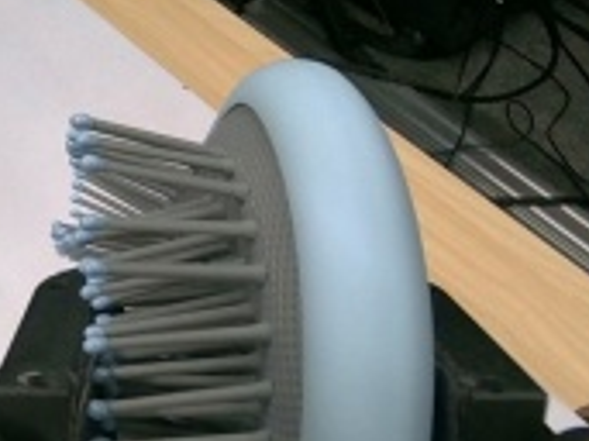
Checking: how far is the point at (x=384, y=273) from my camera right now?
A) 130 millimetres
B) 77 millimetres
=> B) 77 millimetres
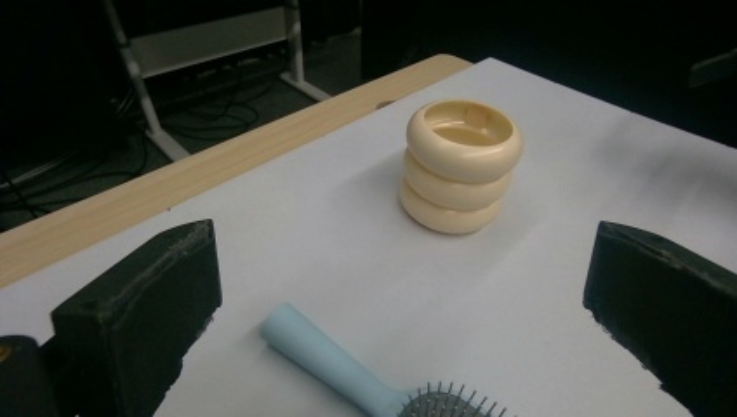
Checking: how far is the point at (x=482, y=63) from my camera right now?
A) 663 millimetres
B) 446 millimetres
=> A) 663 millimetres
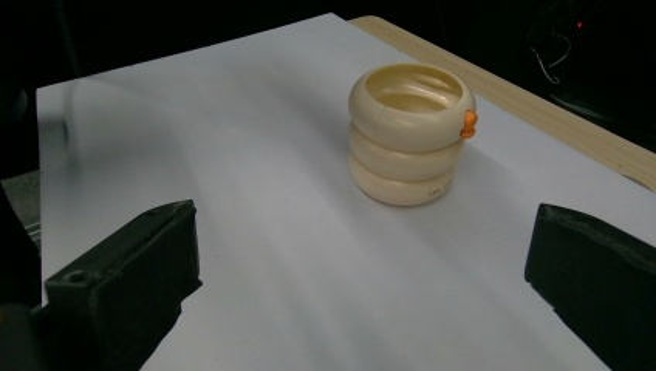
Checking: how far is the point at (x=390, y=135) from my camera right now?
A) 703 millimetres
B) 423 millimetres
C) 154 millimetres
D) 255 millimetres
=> D) 255 millimetres
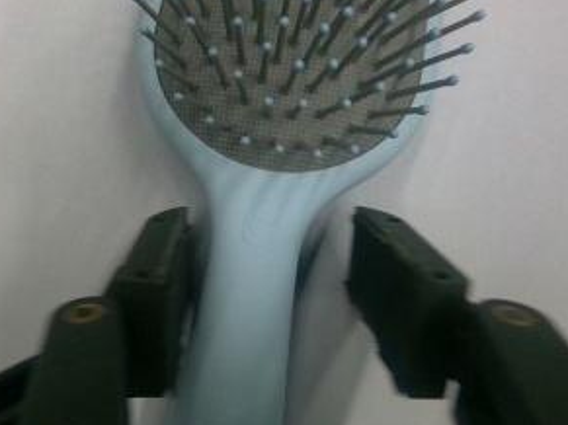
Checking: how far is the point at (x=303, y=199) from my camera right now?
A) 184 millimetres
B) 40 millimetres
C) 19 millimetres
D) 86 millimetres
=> D) 86 millimetres
